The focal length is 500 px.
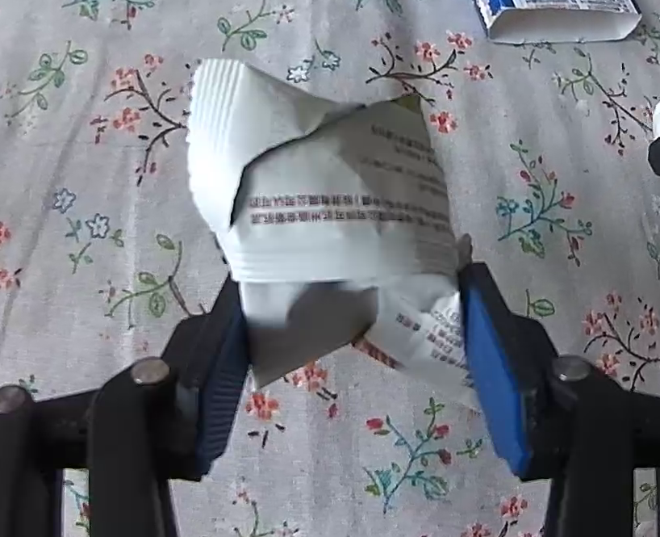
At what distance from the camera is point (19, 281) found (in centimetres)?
15.7

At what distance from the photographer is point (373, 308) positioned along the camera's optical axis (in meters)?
0.100

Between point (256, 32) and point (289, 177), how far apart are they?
4.94 inches

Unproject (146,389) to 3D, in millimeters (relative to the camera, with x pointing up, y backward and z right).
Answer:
(-21, -76, -30)

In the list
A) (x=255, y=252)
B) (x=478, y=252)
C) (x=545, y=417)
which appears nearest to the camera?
(x=545, y=417)

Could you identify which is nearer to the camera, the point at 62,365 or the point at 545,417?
the point at 545,417

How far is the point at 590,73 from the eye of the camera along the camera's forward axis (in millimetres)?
210

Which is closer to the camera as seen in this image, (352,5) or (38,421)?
(38,421)

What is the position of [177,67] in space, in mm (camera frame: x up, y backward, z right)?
(78, -180, -62)

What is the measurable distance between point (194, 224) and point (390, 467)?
0.107 m

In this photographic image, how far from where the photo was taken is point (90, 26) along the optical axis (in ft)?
0.586

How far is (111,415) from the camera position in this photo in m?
0.070

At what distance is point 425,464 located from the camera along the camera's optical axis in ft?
0.532

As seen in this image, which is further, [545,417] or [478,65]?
[478,65]

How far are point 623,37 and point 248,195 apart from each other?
23.8 cm

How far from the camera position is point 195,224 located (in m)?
0.170

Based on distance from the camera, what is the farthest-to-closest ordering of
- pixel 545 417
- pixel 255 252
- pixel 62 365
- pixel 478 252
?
pixel 478 252 → pixel 62 365 → pixel 255 252 → pixel 545 417

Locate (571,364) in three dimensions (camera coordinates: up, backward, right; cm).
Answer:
(-1.8, -7.8, 4.1)

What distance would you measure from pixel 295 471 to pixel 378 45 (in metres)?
0.169

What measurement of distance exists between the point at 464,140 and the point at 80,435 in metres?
0.174

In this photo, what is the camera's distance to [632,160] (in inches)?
7.96

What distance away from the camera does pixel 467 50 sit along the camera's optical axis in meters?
0.203

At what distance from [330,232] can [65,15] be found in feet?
0.583
